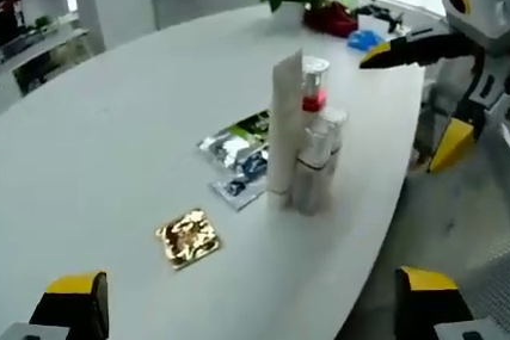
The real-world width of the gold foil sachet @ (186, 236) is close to 6.5 cm.
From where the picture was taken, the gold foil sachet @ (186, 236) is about 28.6 cm away.
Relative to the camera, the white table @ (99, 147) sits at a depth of 42.0 cm.
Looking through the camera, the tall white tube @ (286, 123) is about 22.0 cm away.
